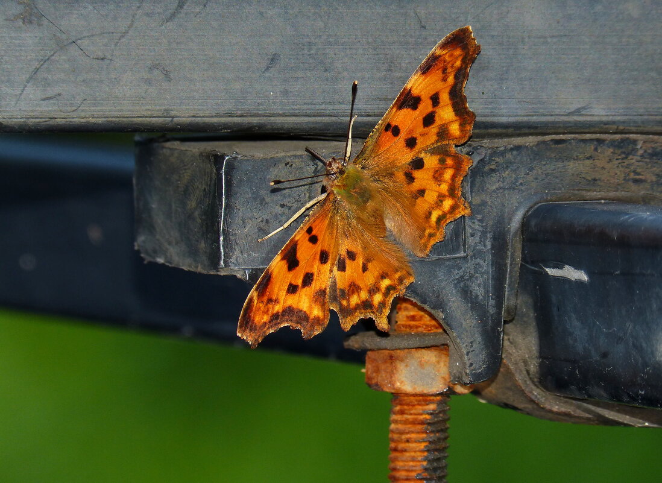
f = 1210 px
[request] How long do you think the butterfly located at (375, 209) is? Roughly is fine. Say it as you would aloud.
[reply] five centimetres
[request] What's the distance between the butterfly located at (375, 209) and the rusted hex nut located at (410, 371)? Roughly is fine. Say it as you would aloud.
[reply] three centimetres
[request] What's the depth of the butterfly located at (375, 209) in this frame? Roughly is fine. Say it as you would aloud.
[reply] seventeen centimetres
